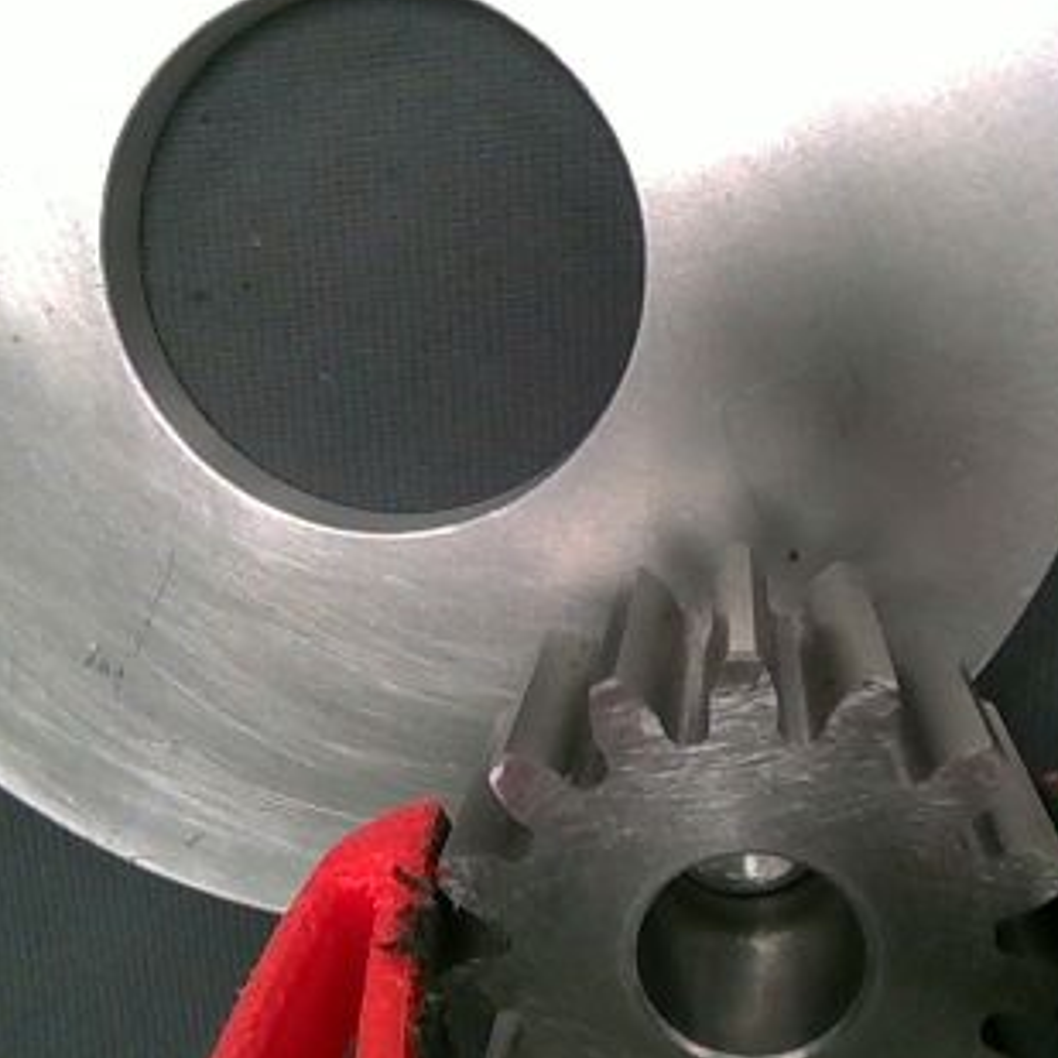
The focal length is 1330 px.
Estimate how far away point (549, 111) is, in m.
0.12
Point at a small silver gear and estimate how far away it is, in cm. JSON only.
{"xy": [748, 844], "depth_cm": 8.2}
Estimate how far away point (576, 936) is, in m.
0.09
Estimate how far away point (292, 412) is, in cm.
12.9
